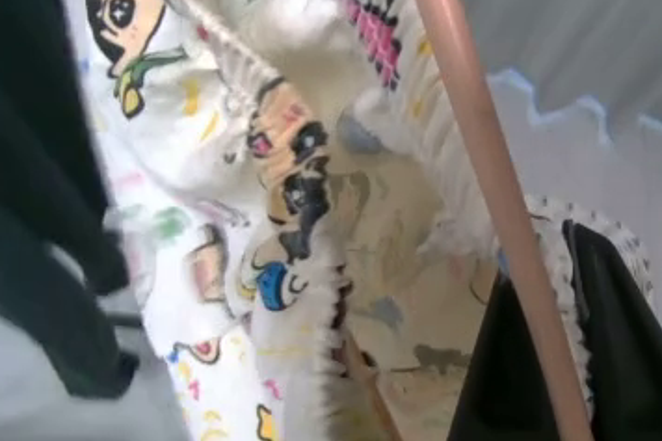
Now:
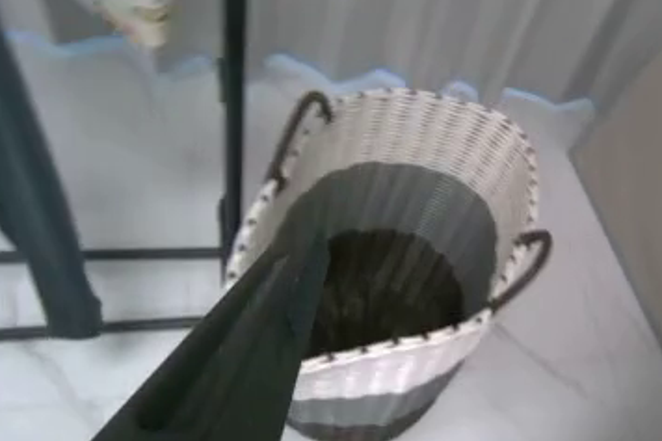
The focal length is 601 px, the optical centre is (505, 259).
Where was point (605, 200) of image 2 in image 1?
out of view
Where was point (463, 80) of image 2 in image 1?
[595, 98]
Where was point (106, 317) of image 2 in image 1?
hidden
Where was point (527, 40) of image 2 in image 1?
out of view
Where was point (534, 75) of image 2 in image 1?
out of view
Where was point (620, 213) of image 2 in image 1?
out of view
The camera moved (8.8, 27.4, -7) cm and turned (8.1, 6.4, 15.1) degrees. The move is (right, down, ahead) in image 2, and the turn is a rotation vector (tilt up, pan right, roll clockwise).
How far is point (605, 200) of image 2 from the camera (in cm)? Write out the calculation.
Match in image 1: out of view, so can't triangulate
Estimated depth: about 158.9 cm
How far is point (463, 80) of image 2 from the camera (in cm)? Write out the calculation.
Match in image 1: (595, 98)
Lens distortion: small
With the camera's turn undone = (595, 98) rotated by (-8.1, -6.4, -15.1) degrees = (494, 178)
Parallax in y = 178 - 80 = 98 px
Pixels from centre = 178 - 259 = -81 px
Depth = (focal length * move down - pixels from centre * move ahead) / parallax = (601 * 27.4 - (-81) * (-7)) / 98 = (16467.4 - 567) / 98 = 15900.4 / 98 = 162.2 cm
